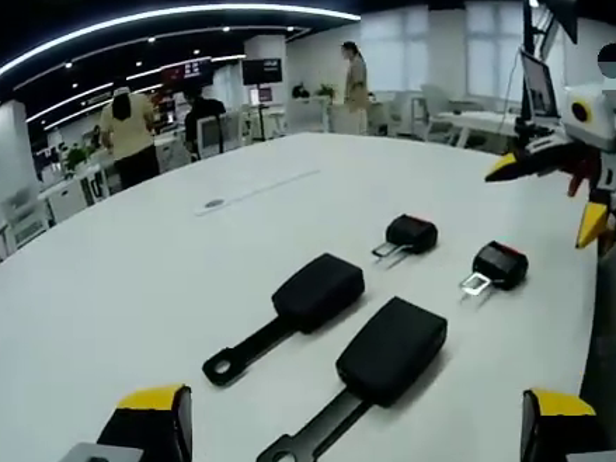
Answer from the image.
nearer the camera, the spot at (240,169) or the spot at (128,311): The spot at (128,311).
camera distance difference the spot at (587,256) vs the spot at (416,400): 89 mm.
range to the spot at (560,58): 2206 mm.
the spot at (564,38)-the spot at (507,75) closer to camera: The spot at (564,38).
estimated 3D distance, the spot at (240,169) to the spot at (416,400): 714 mm.
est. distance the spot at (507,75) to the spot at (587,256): 4281 mm.
